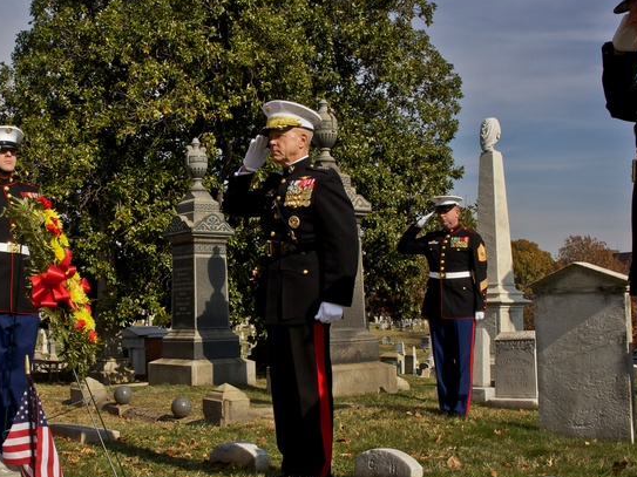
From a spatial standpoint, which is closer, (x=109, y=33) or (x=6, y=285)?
(x=6, y=285)

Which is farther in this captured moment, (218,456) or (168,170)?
(168,170)

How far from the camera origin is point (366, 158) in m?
19.5

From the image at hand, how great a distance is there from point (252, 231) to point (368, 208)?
5901mm

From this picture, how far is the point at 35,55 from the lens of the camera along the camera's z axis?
17.6 meters

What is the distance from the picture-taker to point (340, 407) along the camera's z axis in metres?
9.66

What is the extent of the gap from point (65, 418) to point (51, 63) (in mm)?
10769

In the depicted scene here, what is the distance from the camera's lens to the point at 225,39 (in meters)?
19.3

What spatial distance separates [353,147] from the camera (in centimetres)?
1919

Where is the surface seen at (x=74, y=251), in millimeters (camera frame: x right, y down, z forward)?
(-5141, 265, 16861)

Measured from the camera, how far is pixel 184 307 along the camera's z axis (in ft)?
45.6

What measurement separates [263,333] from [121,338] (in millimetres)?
3593

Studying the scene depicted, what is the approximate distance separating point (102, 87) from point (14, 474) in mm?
15076

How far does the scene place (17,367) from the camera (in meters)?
5.44

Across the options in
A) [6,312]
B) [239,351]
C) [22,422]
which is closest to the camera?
[22,422]

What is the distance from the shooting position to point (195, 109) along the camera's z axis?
57.7ft

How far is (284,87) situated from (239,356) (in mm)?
7139

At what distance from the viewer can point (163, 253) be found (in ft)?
57.4

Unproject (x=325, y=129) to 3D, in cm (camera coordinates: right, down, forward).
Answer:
(9, -161, 1234)

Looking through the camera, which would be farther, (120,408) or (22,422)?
(120,408)

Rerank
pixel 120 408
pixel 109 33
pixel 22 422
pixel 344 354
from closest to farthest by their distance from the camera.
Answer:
pixel 22 422
pixel 120 408
pixel 344 354
pixel 109 33

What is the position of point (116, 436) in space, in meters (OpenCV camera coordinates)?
(-1.75, 1.72, 6.93)

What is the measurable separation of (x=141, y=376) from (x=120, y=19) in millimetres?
7792
